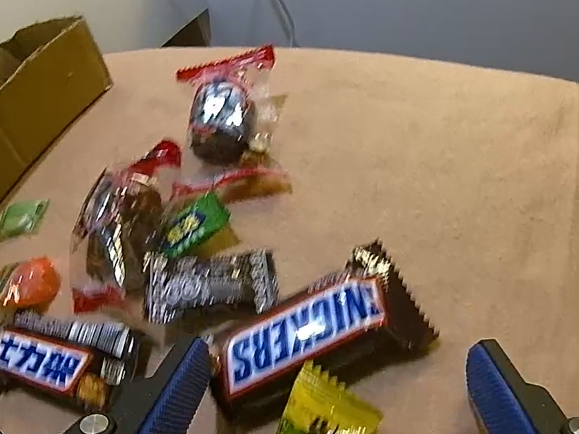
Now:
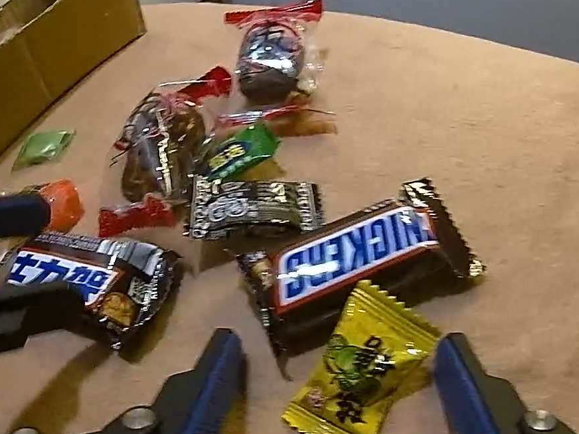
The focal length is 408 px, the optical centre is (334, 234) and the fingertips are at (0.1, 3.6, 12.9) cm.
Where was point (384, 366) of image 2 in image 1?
out of view
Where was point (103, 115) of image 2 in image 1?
[72, 185]
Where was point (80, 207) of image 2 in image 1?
[57, 282]
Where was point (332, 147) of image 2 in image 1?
[288, 208]
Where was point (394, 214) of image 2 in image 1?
[337, 290]
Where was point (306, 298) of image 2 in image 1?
[253, 385]
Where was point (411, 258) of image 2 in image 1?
[354, 338]
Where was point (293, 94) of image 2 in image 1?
[245, 155]
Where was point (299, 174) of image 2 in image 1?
[255, 241]
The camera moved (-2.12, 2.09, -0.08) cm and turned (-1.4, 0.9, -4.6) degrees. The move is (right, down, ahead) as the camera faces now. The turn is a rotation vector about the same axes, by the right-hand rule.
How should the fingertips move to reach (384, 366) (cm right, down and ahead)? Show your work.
In image 1: out of view, so can't triangulate
Depth by eye ≈ 10.6 cm
Right of the camera ≈ 1.4 cm
Down from the camera ≈ 3.6 cm
From the fingertips = (right, down, depth) − fingertips = (1.4, 3.6, 10.6) − (0.1, 3.6, 12.9) = (1.3, 0.0, -2.3) cm
Would closing now pinch that exact spot? yes
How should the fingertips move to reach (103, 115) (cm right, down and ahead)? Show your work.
In image 1: (72, 185)
Lens distortion: too large to triangulate
Depth by eye ≈ 20.3 cm
Right of the camera ≈ -13.4 cm
Down from the camera ≈ -6.9 cm
From the fingertips = (right, down, depth) − fingertips = (-13.4, -6.9, 20.3) − (0.1, 3.6, 12.9) = (-13.5, -10.5, 7.4) cm
Would closing now pinch that exact spot? no
